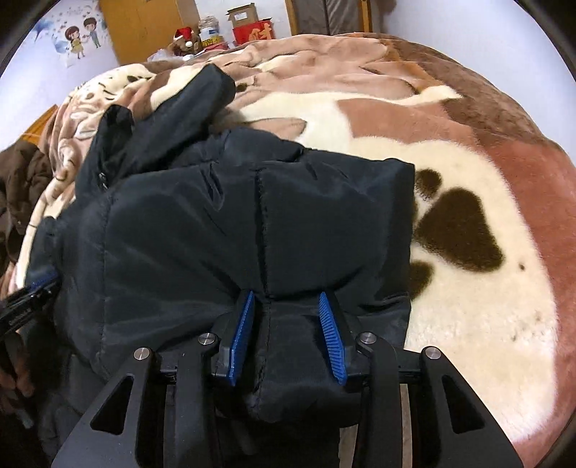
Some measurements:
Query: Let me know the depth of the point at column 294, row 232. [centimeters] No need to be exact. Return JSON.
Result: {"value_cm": 11}
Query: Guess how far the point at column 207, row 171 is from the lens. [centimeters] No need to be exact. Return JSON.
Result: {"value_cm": 16}
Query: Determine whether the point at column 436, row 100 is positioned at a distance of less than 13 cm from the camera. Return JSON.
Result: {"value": false}
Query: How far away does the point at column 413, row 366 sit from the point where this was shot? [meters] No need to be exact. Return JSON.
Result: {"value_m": 0.06}
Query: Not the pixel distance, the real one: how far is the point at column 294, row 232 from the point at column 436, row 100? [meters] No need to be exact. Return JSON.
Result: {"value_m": 0.29}
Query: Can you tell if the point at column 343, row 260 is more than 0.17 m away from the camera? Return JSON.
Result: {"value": false}
